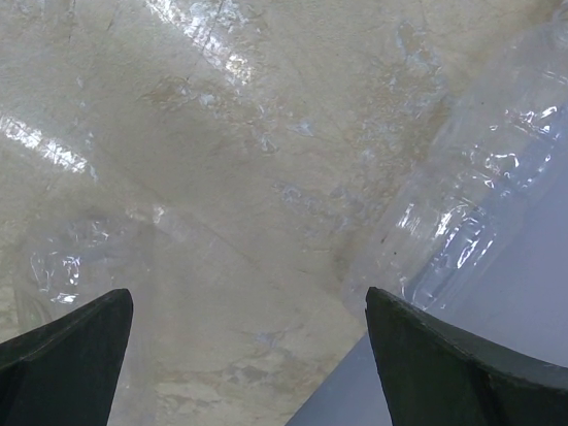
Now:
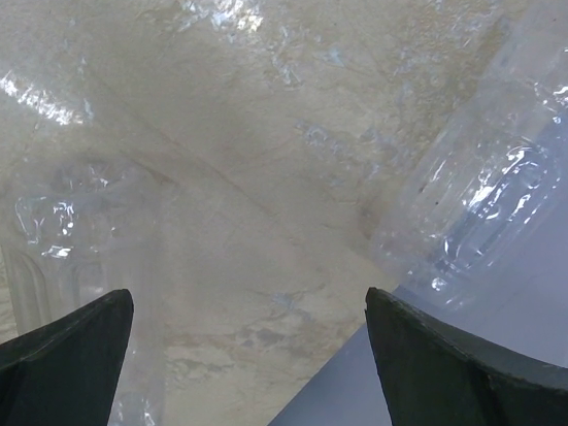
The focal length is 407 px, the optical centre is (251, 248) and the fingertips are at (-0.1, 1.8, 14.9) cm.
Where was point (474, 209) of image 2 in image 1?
[428, 258]
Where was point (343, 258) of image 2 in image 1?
[319, 300]
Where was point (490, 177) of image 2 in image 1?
[442, 229]
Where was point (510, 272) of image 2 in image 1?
[464, 314]
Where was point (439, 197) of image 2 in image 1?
[400, 246]
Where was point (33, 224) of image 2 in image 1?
[45, 274]
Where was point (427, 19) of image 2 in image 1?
[382, 97]
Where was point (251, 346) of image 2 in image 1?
[236, 382]
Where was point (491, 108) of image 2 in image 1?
[443, 169]
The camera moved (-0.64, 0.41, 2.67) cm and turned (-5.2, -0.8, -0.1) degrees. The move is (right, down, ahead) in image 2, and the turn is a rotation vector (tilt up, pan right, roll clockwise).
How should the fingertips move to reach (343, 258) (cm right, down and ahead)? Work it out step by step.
In image 1: (319, 300)
Lens distortion: small
Corrected for the turn = (319, 300) rotated by (5.2, 0.8, 0.1) degrees = (324, 263)
Parallax in x = 324 − 343 = -19 px
Pixels from centre = 324 − 251 = 73 px
Depth = (focal length × move right − pixels from centre × move ahead) ÷ parallax = (407 × (-0.64) − 73 × 2.67) ÷ (-19) = (-260.48 − 194.91) ÷ (-19) = -455.39 ÷ (-19) = 24.0 cm
Right of the camera = (x − centre x) × depth ÷ focal length = (343 − 251) × 24.0 ÷ 407 = 5.4 cm
Down from the camera = (y − centre y) × depth ÷ focal length = (258 − 248) × 24.0 ÷ 407 = 0.6 cm
Offset = (right, down, depth) − fingertips = (5.4, 0.6, 24.0) − (-0.1, 1.8, 14.9) = (5.5, -1.2, 9.1) cm
If I closed now, would that point be between the fingertips? no
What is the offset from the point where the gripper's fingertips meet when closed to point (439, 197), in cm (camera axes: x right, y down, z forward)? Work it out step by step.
In image 1: (400, 246)
Lens distortion: small
Corrected for the turn = (400, 246) rotated by (5.2, 0.8, 0.1) degrees = (407, 209)
Parallax in x = 407 − 439 = -32 px
Pixels from centre = 407 − 251 = 156 px
Depth = (focal length × move right − pixels from centre × move ahead) ÷ parallax = (407 × (-0.64) − 156 × 2.67) ÷ (-32) = (-260.48 − 416.52) ÷ (-32) = -677 ÷ (-32) = 21.2 cm
Right of the camera = (x − centre x) × depth ÷ focal length = (439 − 251) × 21.2 ÷ 407 = 9.8 cm
Down from the camera = (y − centre y) × depth ÷ focal length = (197 − 248) × 21.2 ÷ 407 = -2.7 cm
Offset = (right, down, depth) − fingertips = (9.8, -2.7, 21.2) − (-0.1, 1.8, 14.9) = (9.9, -4.5, 6.3) cm
If I closed now, would that point be between the fingertips? no
